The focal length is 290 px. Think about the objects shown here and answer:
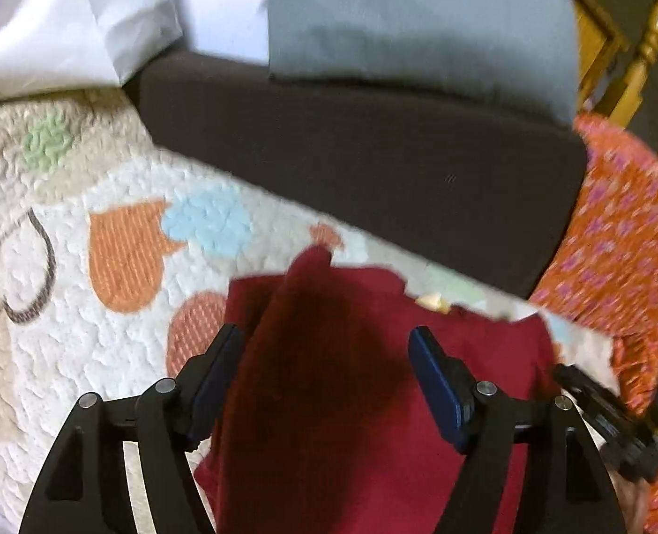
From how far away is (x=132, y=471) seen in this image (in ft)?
0.385

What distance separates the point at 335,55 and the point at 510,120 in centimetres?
18.9

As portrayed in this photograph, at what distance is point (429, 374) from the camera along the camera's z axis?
0.090m

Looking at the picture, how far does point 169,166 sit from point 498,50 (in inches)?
14.27

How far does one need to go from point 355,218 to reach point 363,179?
0.167ft

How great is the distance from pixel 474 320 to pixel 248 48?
45.1 centimetres

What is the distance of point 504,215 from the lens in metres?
0.299

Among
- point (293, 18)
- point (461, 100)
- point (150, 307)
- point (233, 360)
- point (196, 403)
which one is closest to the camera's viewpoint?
point (196, 403)

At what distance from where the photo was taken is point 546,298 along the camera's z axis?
0.396 metres

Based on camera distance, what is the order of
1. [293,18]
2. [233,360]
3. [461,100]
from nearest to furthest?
1. [233,360]
2. [293,18]
3. [461,100]

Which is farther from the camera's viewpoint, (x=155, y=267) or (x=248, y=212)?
(x=248, y=212)

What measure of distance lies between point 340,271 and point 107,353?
0.187m

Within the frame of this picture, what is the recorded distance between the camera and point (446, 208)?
1.014 feet

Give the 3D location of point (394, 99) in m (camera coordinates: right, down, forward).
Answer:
(0.066, -0.165, 0.247)

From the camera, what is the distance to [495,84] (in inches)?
8.28

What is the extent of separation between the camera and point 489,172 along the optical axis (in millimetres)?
269

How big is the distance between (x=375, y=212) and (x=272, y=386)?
23.2 cm

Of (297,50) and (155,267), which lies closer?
(155,267)

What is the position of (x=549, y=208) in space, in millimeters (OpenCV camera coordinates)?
(272, -70, 275)

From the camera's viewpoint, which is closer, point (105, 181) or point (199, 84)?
point (105, 181)

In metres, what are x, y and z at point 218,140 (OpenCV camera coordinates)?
(-0.125, -0.143, 0.288)

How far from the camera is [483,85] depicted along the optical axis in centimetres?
21.6

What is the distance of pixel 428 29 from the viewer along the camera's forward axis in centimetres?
19.0
